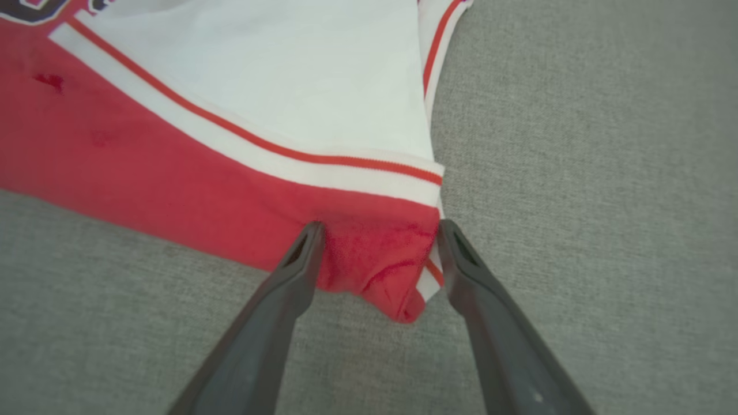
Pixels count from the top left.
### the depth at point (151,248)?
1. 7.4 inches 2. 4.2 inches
2

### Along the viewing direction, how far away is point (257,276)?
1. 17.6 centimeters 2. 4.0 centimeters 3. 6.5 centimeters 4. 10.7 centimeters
4

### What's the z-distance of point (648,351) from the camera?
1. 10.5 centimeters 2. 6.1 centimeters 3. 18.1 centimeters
1

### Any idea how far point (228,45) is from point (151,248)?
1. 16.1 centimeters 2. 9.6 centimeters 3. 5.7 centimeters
2

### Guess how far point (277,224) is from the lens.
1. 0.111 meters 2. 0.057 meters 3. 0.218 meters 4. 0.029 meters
1

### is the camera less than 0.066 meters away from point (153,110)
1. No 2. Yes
1

